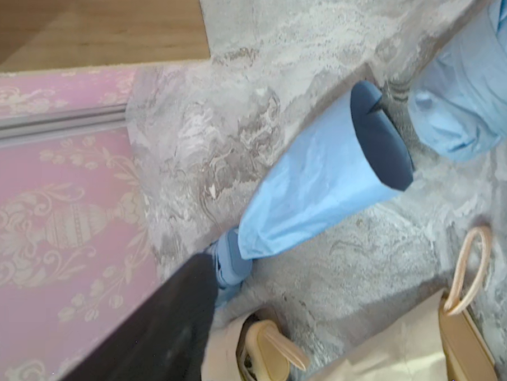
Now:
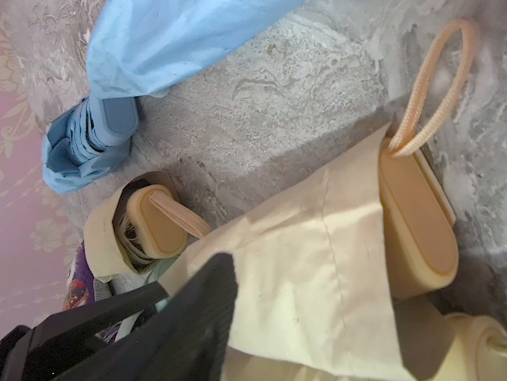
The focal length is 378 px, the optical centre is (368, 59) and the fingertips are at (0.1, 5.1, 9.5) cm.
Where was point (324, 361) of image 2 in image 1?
out of view
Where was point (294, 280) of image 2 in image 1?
out of view
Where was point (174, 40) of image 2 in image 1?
[299, 222]
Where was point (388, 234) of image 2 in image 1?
[449, 375]
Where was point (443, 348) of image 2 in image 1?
out of view
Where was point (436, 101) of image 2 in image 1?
[472, 275]
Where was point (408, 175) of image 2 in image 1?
[459, 329]
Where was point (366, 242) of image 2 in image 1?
out of view
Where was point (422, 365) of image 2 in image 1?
out of view
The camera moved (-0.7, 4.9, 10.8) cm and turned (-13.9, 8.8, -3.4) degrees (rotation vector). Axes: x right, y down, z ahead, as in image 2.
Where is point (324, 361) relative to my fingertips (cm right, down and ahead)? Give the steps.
Match in image 1: out of view, so can't triangulate
Estimated depth ≈ 14.0 cm
Right of the camera ≈ -1.7 cm
Down from the camera ≈ 10.5 cm
From the fingertips = (right, down, depth) − fingertips = (-1.7, 10.5, 14.0) − (0.1, 5.1, 9.5) = (-1.8, 5.4, 4.5) cm
Between the fingers? no
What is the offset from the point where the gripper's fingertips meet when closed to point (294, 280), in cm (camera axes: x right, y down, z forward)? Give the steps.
Match in image 1: out of view, so can't triangulate
Estimated depth ≈ 15.1 cm
Right of the camera ≈ -2.9 cm
Down from the camera ≈ 8.3 cm
From the fingertips = (right, down, depth) − fingertips = (-2.9, 8.3, 15.1) − (0.1, 5.1, 9.5) = (-3.0, 3.2, 5.6) cm
Between the fingers? no
